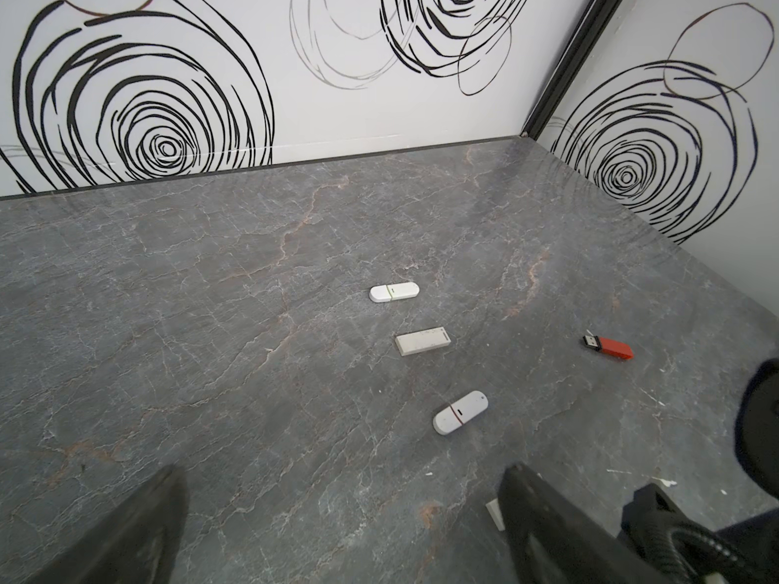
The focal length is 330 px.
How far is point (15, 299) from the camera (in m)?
0.290
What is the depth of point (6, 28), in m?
0.308
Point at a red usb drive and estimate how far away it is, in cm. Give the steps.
Position in the image: (607, 345)
Edges: (582, 339), (633, 354)
Apparent size = sqrt((633 - 582)^2 + (354 - 339)^2) = 53 px
Physical size ≈ 5.9 cm
Distance = focal length * physical size / apparent size = 330 * 5.9 / 53 = 36.7 cm
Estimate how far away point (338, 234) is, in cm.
42.0
